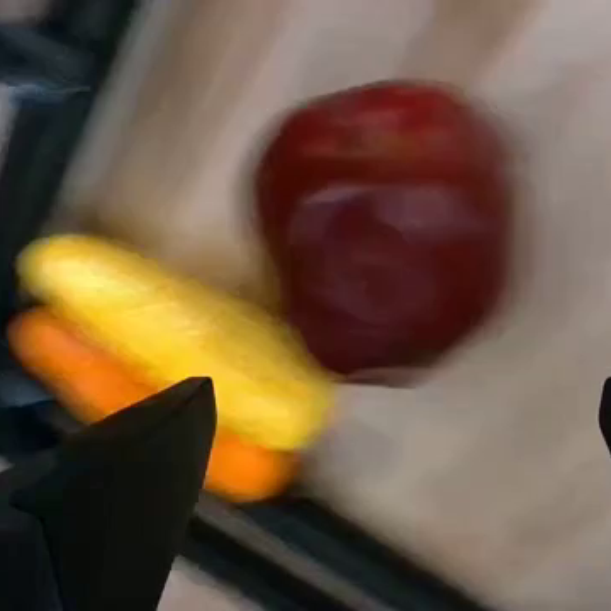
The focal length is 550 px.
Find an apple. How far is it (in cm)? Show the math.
Position in the image: (382, 223)
Endpoints: (369, 85), (401, 367)
Span in pixels = sqrt((401 - 369)^2 + (367 - 85)^2) = 284 px
Physical span ≈ 7.1 cm
Depth = focal length * physical span / span in pixels = 550 * 7.1 / 284 = 13.8 cm
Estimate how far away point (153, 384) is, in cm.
20.8
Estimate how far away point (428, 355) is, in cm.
14.7
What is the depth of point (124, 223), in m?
0.212
